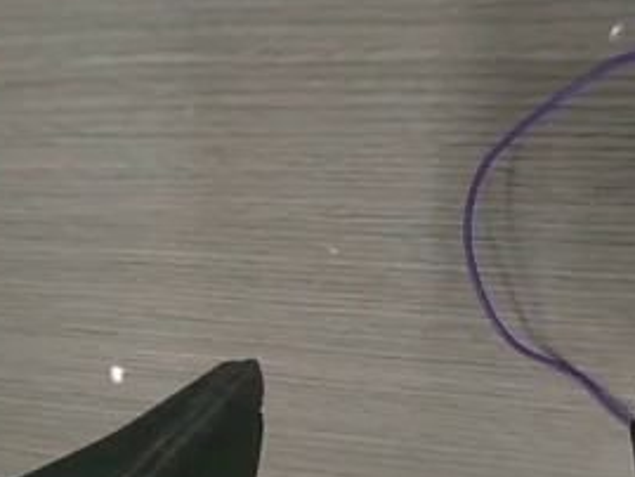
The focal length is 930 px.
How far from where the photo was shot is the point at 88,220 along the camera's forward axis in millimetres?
274

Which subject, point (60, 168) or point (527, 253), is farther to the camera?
point (60, 168)

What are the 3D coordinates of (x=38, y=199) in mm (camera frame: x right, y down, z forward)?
(-78, -11, 279)

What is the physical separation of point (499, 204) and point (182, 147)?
0.087 meters

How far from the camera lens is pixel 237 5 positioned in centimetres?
24.2

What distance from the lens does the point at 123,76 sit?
259mm

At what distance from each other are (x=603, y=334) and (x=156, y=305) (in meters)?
0.126

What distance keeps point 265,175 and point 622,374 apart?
106mm

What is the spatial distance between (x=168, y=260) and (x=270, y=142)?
1.86 inches

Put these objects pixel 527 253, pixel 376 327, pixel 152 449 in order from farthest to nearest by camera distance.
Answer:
pixel 376 327 → pixel 527 253 → pixel 152 449

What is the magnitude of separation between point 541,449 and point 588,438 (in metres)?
0.013

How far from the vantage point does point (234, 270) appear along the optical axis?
25.9 cm

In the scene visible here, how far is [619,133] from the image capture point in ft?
0.691

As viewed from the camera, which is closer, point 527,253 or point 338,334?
point 527,253

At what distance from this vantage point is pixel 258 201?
0.827ft

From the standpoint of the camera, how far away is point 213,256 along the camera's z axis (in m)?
0.261

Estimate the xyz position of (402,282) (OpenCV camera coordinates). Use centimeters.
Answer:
(2.2, 1.1, 24.1)

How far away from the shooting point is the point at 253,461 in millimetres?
147

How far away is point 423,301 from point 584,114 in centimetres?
6.3

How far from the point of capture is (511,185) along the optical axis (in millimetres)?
224

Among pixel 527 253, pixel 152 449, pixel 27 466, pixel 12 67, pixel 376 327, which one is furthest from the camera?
pixel 27 466

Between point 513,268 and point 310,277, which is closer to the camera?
point 513,268

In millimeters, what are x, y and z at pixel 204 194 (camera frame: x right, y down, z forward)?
(-30, -12, 258)
